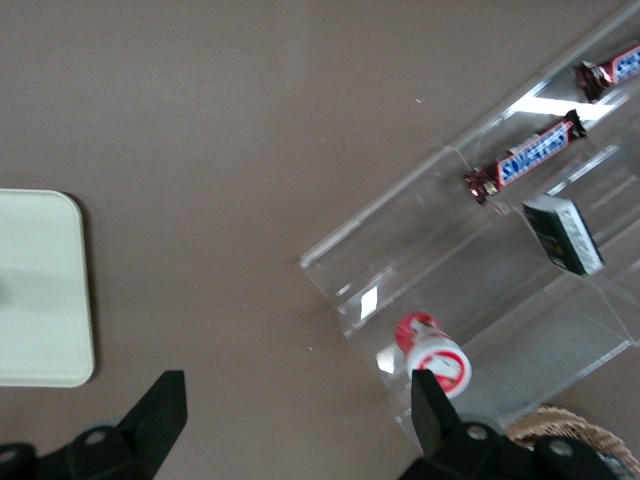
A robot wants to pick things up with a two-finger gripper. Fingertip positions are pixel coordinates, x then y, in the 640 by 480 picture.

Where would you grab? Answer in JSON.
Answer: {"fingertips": [[494, 130], [530, 182]]}

